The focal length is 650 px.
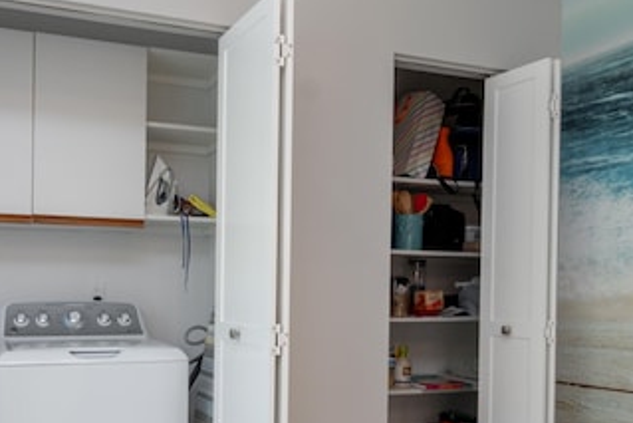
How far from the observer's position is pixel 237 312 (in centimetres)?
226

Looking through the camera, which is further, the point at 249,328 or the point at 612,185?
the point at 612,185

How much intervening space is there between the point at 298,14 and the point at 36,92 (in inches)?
42.8

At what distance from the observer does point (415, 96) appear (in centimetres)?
354

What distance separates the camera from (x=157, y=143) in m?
3.12

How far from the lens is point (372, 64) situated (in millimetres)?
2786

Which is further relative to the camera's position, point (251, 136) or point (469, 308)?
point (469, 308)

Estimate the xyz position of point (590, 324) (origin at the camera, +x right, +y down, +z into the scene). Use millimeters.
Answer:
(1176, 503, 2967)

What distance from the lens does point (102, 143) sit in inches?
105

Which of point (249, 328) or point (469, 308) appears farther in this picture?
point (469, 308)

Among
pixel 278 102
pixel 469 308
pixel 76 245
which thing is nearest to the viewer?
pixel 278 102

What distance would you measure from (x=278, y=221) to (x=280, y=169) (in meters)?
0.16

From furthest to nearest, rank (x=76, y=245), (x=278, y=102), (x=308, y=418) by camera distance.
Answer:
1. (x=76, y=245)
2. (x=308, y=418)
3. (x=278, y=102)

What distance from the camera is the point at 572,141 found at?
3147 millimetres

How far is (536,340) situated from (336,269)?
0.86 m

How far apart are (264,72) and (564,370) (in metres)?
1.96

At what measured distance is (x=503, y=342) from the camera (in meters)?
2.87

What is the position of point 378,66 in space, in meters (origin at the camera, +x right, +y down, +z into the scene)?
(0.24, -0.58, 2.80)

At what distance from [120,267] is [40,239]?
1.27 ft

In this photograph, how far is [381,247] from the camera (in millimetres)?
2736

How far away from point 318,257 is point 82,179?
40.2 inches

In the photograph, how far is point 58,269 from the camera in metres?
2.90

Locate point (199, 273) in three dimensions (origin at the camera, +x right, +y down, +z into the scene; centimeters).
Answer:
(-59, 31, 320)
